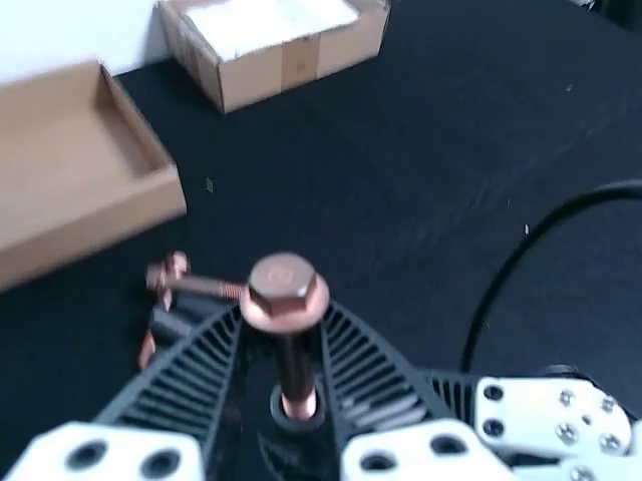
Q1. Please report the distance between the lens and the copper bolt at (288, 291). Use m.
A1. 0.103m

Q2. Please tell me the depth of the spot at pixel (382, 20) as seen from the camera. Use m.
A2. 0.427m

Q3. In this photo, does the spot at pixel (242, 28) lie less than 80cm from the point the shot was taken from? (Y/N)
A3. Y

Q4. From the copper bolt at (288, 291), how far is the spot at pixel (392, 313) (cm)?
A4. 20.4cm

